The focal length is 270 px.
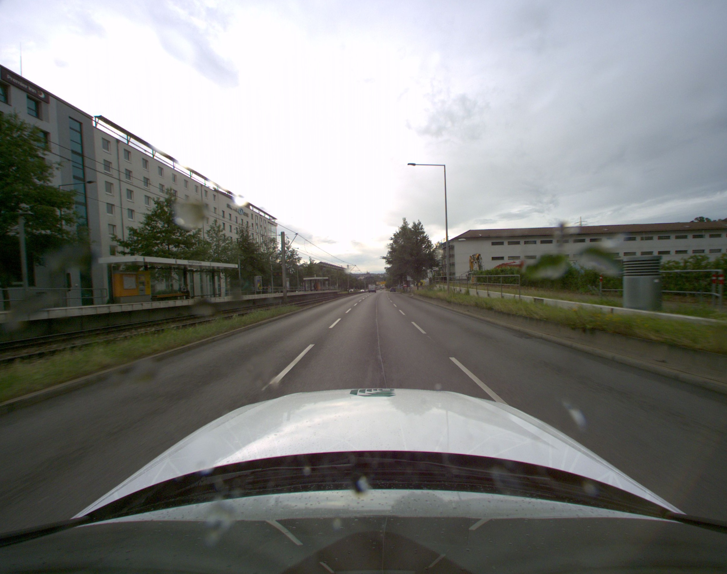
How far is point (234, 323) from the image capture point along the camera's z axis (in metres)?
10.8

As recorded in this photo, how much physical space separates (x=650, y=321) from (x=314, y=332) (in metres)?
8.89

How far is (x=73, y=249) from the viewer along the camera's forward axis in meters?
22.3

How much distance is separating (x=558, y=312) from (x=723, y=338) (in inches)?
176

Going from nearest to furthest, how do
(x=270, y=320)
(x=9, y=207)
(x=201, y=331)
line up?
(x=201, y=331) → (x=270, y=320) → (x=9, y=207)

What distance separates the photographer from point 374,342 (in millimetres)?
7627

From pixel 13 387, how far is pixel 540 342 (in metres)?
10.6

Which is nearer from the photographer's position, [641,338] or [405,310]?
[641,338]

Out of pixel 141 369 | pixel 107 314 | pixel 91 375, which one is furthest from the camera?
pixel 107 314

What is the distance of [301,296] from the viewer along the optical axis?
45.5 metres

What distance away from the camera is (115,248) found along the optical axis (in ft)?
117

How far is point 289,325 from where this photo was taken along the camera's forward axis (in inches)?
454

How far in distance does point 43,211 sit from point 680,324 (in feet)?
122

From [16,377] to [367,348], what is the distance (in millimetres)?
6140

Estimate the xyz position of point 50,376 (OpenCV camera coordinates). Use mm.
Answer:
(-5247, 1480, 4491)

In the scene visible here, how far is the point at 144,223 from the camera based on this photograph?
3417cm

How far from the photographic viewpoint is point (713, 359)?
4.28 m

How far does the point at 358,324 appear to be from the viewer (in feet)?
37.6

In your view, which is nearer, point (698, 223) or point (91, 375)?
point (91, 375)

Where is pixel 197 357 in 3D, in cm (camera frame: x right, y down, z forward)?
(-397, 165, 631)

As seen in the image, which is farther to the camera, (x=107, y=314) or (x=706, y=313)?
(x=107, y=314)

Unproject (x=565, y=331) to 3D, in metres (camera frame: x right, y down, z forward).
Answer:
(5.52, 1.29, 7.63)

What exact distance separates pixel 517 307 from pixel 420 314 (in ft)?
17.9
